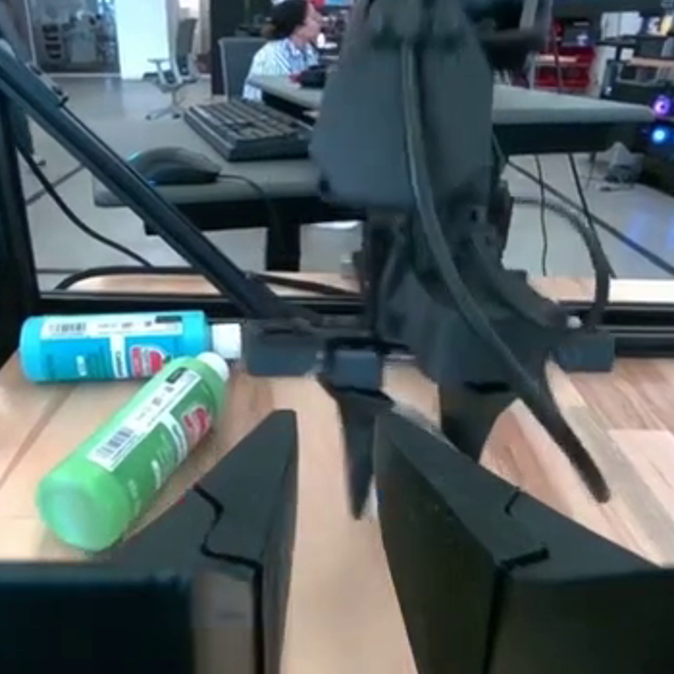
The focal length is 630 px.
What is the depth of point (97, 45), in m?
4.879
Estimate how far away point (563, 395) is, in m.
0.472
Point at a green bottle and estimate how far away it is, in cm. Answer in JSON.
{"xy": [99, 488], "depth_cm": 31.1}
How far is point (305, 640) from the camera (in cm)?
28.4
